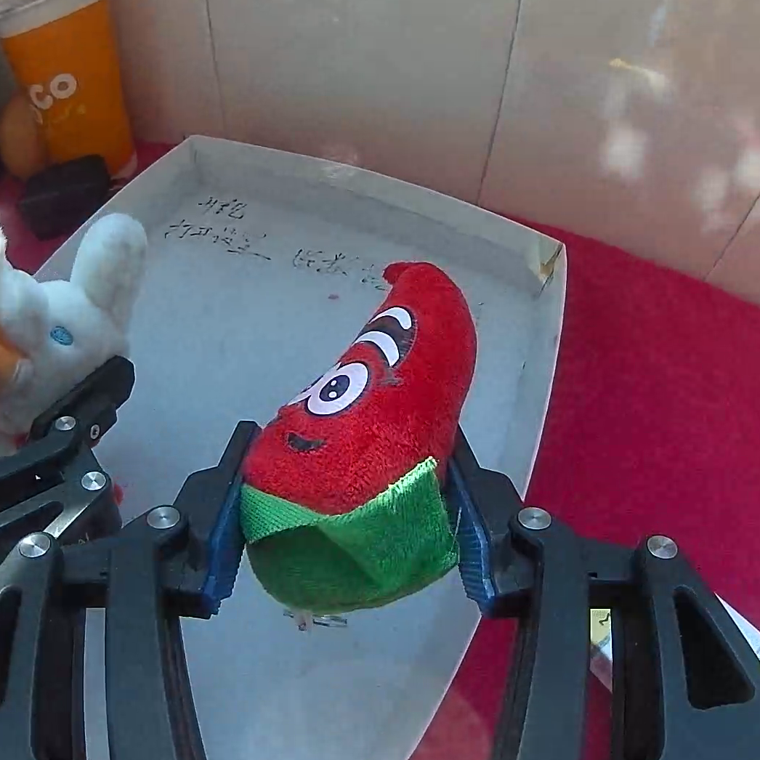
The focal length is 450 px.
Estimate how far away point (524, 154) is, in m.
0.257
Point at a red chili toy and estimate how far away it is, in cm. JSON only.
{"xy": [368, 426], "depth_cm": 9.2}
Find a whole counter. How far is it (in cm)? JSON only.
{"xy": [716, 397], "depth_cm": 20.5}
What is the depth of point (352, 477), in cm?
8.5
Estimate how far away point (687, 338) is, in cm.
23.1
